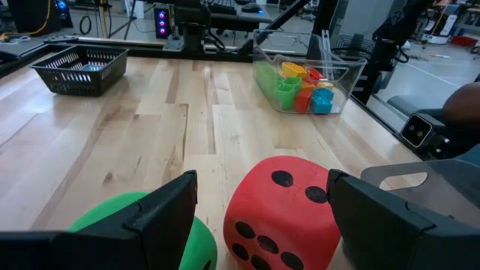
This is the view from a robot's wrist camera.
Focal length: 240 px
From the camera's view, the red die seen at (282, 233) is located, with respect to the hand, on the right.
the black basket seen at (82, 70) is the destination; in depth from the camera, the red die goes farther
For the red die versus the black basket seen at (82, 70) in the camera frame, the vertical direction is down.
